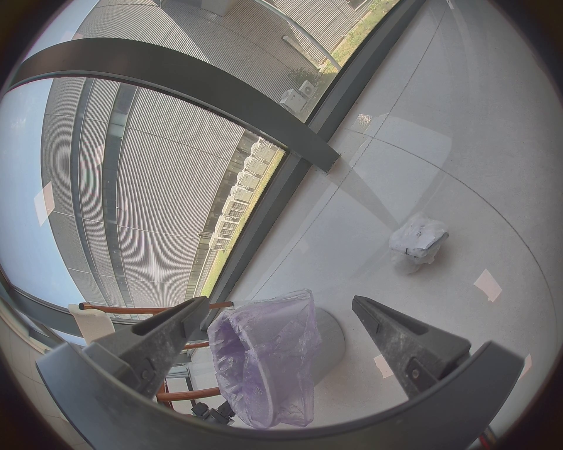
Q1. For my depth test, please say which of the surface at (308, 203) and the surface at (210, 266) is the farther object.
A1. The surface at (210, 266)

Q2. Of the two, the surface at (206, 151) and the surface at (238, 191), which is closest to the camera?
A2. The surface at (206, 151)

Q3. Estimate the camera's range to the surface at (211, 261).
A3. 70.3cm

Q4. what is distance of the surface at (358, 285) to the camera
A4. 30.3cm

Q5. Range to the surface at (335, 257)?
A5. 36.1cm

